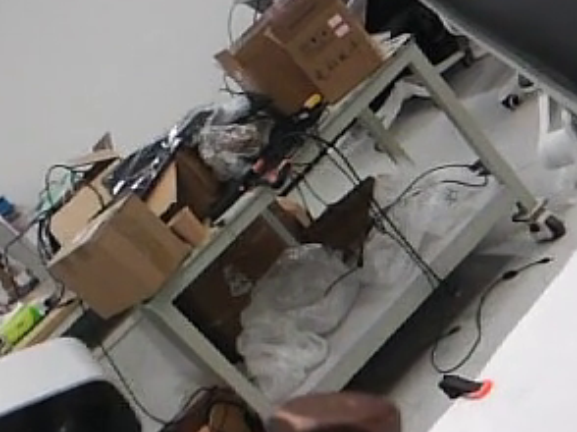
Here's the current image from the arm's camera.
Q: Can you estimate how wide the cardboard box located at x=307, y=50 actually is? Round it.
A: 0.3 m
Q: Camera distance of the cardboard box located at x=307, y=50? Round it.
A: 2.2 m
